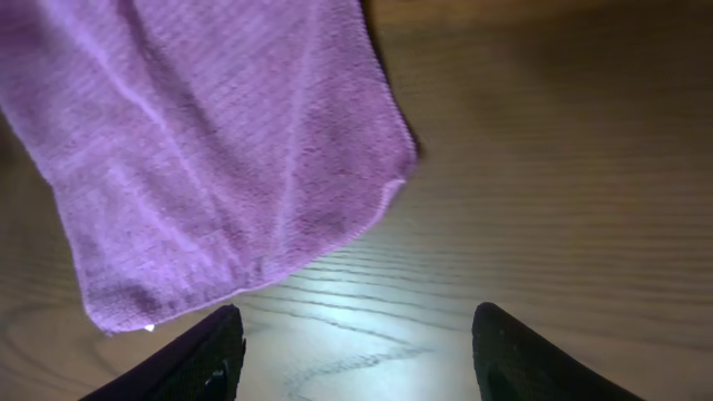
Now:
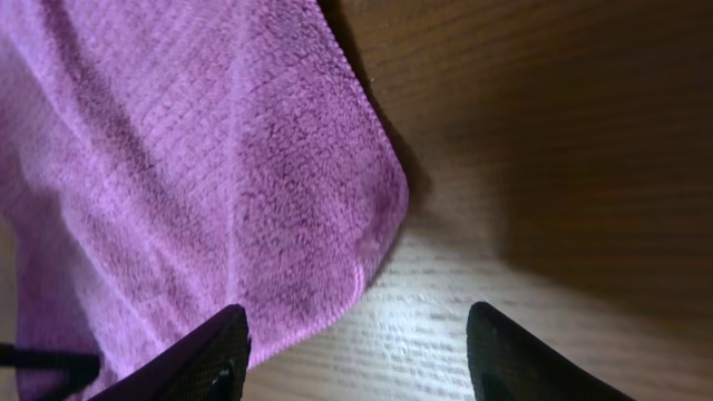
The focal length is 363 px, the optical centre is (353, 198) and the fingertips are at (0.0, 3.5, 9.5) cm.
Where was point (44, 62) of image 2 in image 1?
[113, 42]
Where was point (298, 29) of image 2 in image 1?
[354, 47]
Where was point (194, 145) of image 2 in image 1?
[254, 117]
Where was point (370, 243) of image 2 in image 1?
[387, 185]
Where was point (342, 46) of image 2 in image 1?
[379, 61]
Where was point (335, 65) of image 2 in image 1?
[374, 72]
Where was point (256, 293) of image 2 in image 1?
[307, 217]
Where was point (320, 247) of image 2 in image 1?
[351, 188]
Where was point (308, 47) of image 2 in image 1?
[359, 59]
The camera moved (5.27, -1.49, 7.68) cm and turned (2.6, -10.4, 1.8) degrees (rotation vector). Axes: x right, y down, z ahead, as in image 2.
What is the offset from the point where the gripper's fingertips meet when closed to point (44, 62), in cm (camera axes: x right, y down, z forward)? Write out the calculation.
Same point in image 1: (113, 42)
Lens distortion: small
Corrected for the turn = (113, 42) rotated by (-2.6, 10.4, -1.8) degrees = (198, 80)
Parallax in x = 198 - 44 = 154 px
Pixels from centre = 198 - 353 = -155 px
Depth = (focal length × move right - pixels from centre × move ahead) / parallax = (363 × 5.27 - (-155) × 7.68) / 154 = (1913.01 - (-1190.4)) / 154 = 3103.41 / 154 = 20.2 cm
Right of the camera ≈ -17.5 cm
Down from the camera ≈ -7.6 cm
From the fingertips = (right, down, depth) - fingertips = (-17.5, -7.6, 20.2) - (0.0, 3.5, 9.5) = (-17.5, -11.1, 10.7) cm
Between the fingers? no
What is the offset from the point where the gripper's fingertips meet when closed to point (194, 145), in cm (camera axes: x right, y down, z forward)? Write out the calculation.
Same point in image 1: (254, 117)
Lens distortion: small
Corrected for the turn = (254, 117) rotated by (-2.6, 10.4, -1.8) degrees = (321, 138)
Parallax in x = 321 - 194 = 127 px
Pixels from centre = 321 - 353 = -32 px
Depth = (focal length × move right - pixels from centre × move ahead) / parallax = (363 × 5.27 - (-32) × 7.68) / 127 = (1913.01 - (-245.76)) / 127 = 2158.77 / 127 = 17.0 cm
Right of the camera = (x - centre x) × depth / focal length = (194 - 353) × 17.0 / 363 = -7.4 cm
Down from the camera = (y - centre y) × depth / focal length = (145 - 198) × 17.0 / 363 = -2.5 cm
From the fingertips = (right, down, depth) - fingertips = (-7.4, -2.5, 17.0) - (0.0, 3.5, 9.5) = (-7.4, -6.0, 7.5) cm
Between the fingers? no
